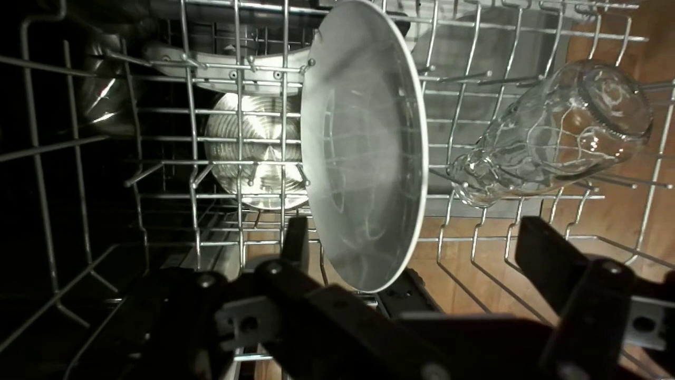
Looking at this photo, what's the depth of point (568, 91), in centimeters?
26.2 cm

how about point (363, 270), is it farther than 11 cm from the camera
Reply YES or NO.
YES

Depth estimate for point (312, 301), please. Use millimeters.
92 mm

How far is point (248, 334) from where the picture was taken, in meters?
0.115 m

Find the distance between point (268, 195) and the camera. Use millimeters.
383 mm

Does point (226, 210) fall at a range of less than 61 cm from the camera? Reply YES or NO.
YES

